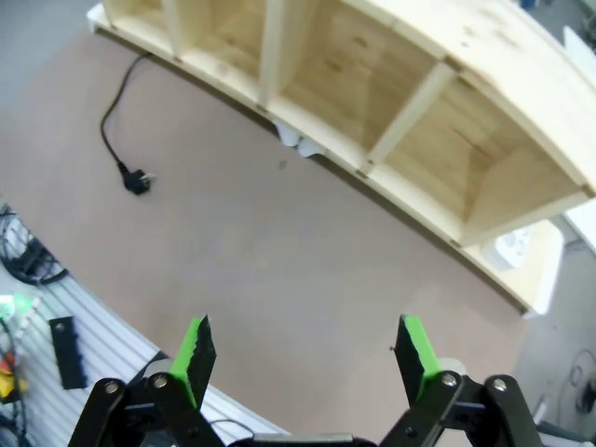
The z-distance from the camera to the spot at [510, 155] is 484 mm.
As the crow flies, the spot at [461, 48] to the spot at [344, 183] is 337 mm.
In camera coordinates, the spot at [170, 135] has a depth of 538 mm.
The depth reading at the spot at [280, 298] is 506 mm.
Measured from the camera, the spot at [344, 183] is 568 mm away.
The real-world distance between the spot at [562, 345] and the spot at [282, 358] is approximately 2075 mm.
